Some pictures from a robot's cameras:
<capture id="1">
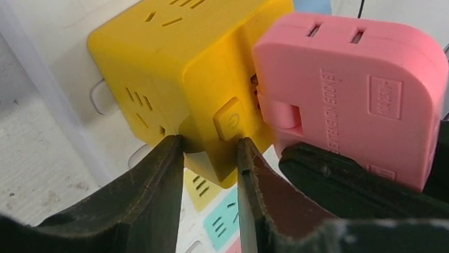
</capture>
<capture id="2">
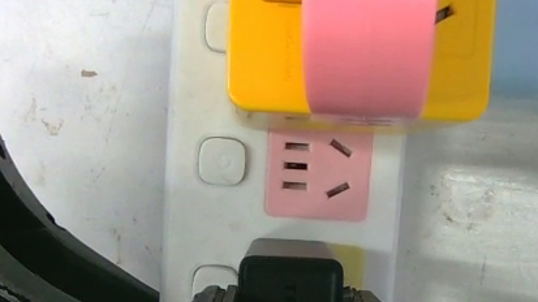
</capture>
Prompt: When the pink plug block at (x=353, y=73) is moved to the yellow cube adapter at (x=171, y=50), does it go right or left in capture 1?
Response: Left.

